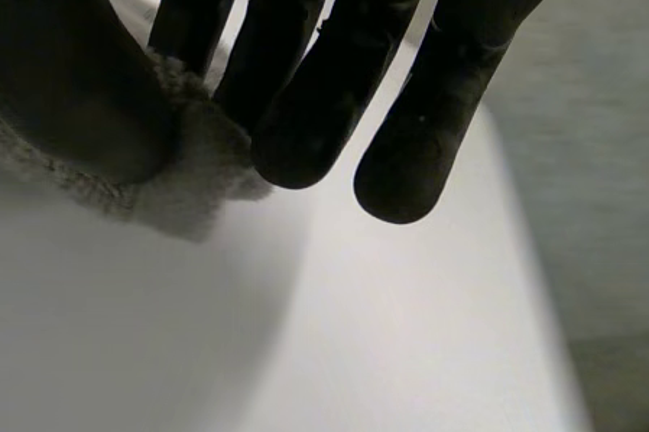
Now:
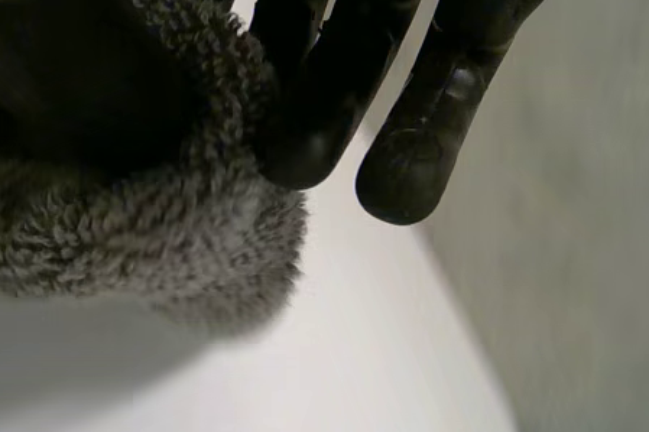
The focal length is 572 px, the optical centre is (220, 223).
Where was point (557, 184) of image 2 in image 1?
[575, 8]
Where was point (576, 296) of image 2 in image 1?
out of view
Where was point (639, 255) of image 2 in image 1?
out of view
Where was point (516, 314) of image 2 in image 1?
[599, 179]
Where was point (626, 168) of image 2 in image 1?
out of view
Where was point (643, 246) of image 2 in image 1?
out of view
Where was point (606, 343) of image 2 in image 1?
out of view
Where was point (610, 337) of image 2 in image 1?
out of view
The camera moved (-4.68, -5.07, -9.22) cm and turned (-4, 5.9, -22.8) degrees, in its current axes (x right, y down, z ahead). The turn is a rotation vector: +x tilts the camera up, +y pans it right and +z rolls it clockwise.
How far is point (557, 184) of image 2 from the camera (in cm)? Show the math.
Same point in image 1: (575, 8)
Lens distortion: small
With the camera's turn undone = (575, 8) rotated by (4, -5.9, 22.8) degrees = (564, 116)
Parallax in y = 116 − 184 = -68 px
Pixels from centre = 116 − 223 = -107 px
Depth = (focal length × move down − pixels from centre × move ahead) ÷ parallax = (572 × (-5.07) − (-107) × (-9.22)) ÷ (-68) = (-2900.04 − 986.54) ÷ (-68) = -3886.58 ÷ (-68) = 57.2 cm
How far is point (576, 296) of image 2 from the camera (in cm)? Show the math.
Same point in image 1: out of view, so can't triangulate
Depth by eye ≈ 58.4 cm
